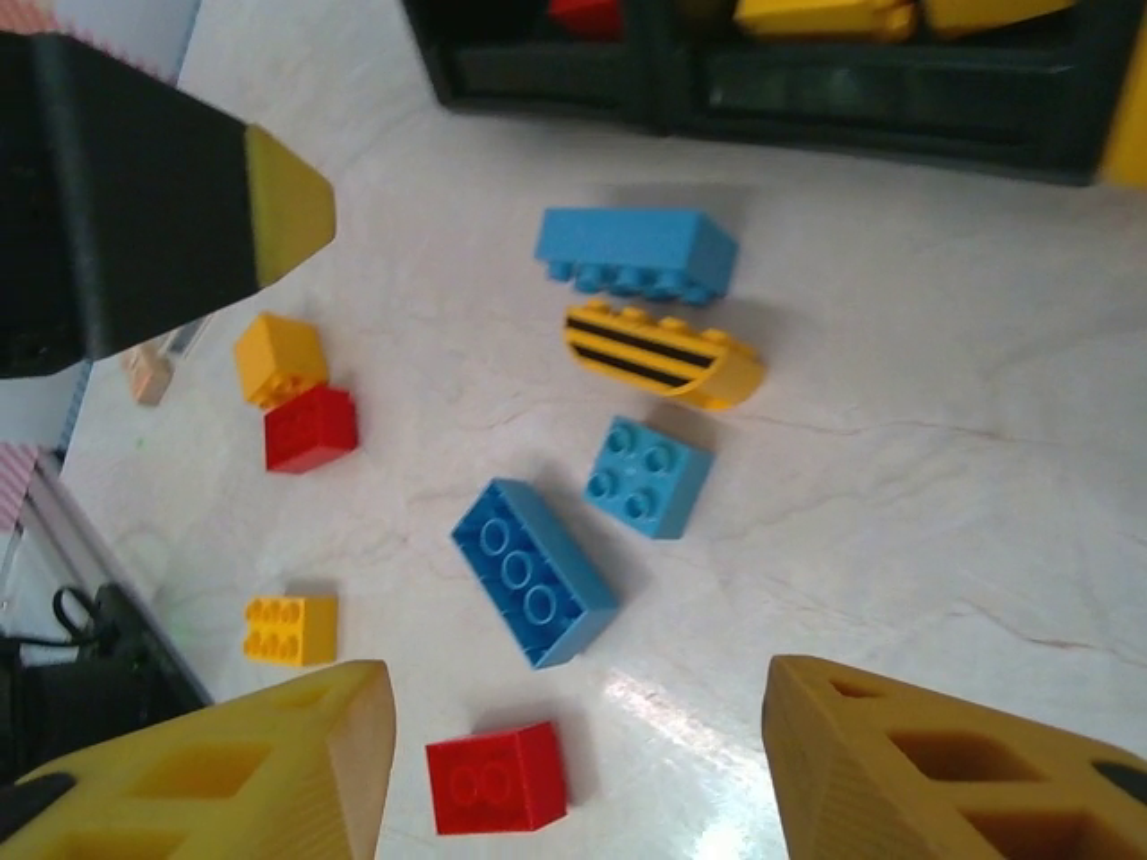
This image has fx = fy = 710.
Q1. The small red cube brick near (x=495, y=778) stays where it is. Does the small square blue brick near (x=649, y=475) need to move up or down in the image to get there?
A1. down

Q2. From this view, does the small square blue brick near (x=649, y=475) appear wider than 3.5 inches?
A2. no

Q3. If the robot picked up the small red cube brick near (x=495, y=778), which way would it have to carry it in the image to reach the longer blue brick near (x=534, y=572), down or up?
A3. up

